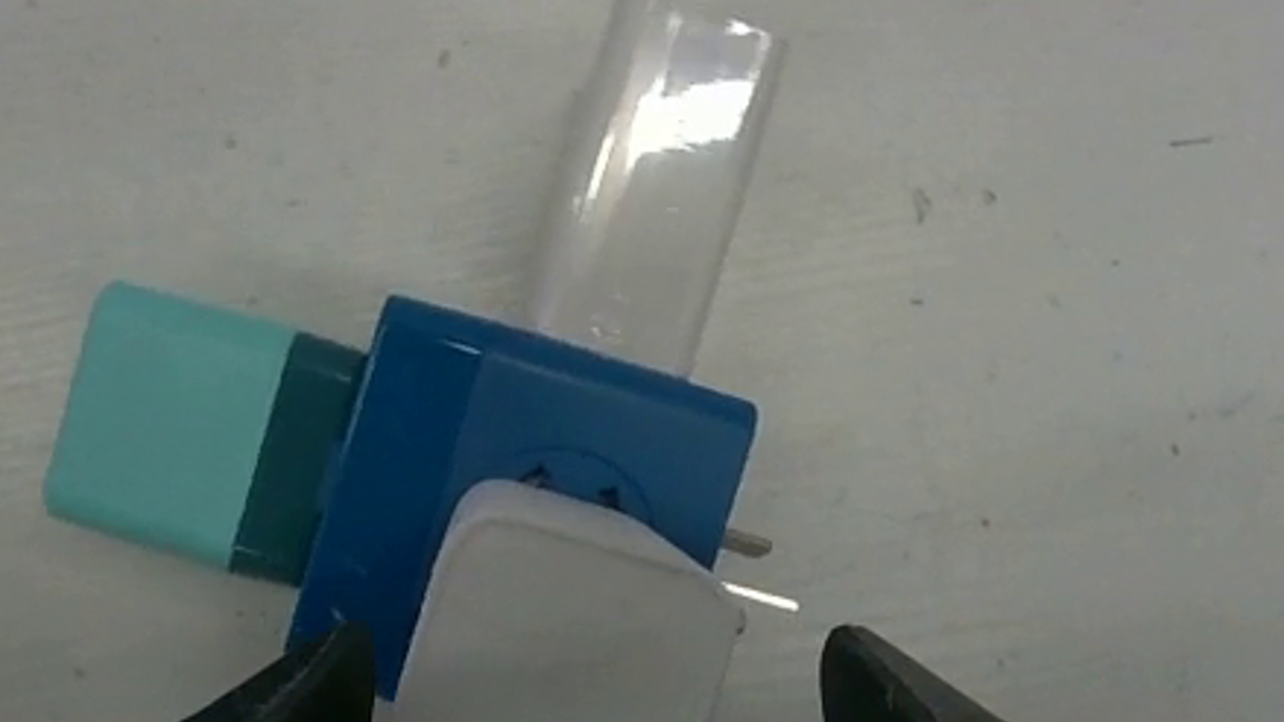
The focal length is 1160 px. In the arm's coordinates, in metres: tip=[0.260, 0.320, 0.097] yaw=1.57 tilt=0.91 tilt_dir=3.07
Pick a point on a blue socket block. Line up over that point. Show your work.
Blue socket block: at (472, 399)
Going straight down, the gripper lands at: (597, 659)
Gap right in the picture ≈ -0.017 m
Gap up in the picture ≈ 0.035 m
Picture right, in the arm's axes = (cos(yaw), sin(yaw)) = (cos(1.57), sin(1.57)) = (0.001, 1.000)
Picture up, in the arm's axes = (-sin(yaw), cos(yaw)) = (-1.000, 0.001)
Move = gap right × picture right + gap up × picture up = -0.017 × (0.001, 1.000) + 0.035 × (-1.000, 0.001) = (-0.035, -0.017) m
New position = tip + move = (0.260, 0.320) + (-0.035, -0.017) = (0.225, 0.303) m
Length of the move = √((-0.035)² + (-0.017)²) = 0.039 m
Lined up to begin with (within 0.02 m)? 0.039 ≥ 0.02, so no
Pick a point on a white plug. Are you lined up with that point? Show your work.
White plug: at (574, 641)
Going straight down, the gripper lands at: (597, 659)
Gap right in the picture ≈ -0.005 m
Gap up in the picture ≈ 0.004 m
Picture right, in the arm's axes = (cos(yaw), sin(yaw)) = (cos(1.57), sin(1.57)) = (0.001, 1.000)
Picture up, in the arm's axes = (-sin(yaw), cos(yaw)) = (-1.000, 0.001)
Move = gap right × picture right + gap up × picture up = -0.005 × (0.001, 1.000) + 0.004 × (-1.000, 0.001) = (-0.004, -0.005) m
New position = tip + move = (0.260, 0.320) + (-0.004, -0.005) = (0.256, 0.315) m
Length of the move = √((-0.004)² + (-0.005)²) = 0.006 m
Lined up (within 0.02 m)? 0.006 < 0.02, so yes
